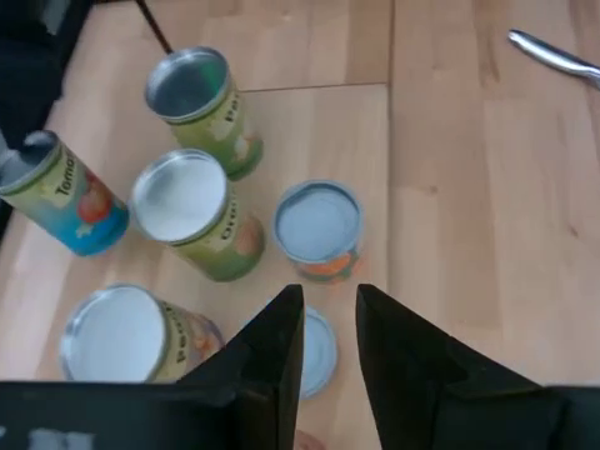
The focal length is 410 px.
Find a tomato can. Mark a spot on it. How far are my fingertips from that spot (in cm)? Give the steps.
Where the fingertips would meet: pixel (327, 299), depth ≈ 11.0 cm
Tomato can: pixel (134, 339), depth ≈ 23.6 cm
Ahead = object depth − fingertip depth = 23.6 − 11.0 = 12.6 cm
Right of the fingertips ≈ -10.1 cm
Down from the fingertips ≈ 4.5 cm
Straight-line distance = √(ahead² + right² + down²) = √(12.6² + (-10.1)² + 4.5²) = 16.8 cm
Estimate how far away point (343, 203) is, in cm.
29.1
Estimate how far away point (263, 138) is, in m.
0.39
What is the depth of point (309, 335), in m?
0.29
